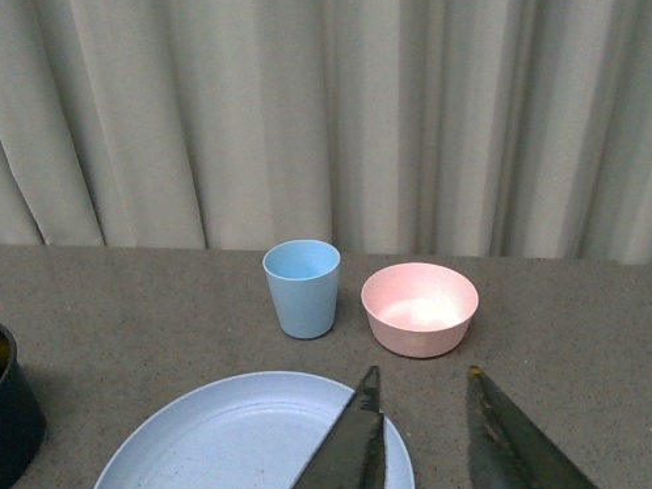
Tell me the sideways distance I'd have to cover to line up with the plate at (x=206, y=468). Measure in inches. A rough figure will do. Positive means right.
-5
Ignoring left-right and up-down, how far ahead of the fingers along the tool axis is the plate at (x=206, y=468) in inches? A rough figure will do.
8
